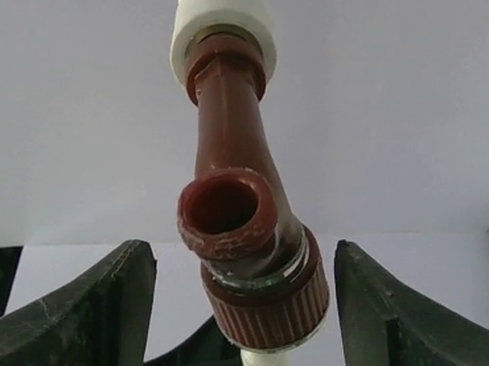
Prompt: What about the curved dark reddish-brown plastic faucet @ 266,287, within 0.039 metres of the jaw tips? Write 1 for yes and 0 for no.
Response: 1

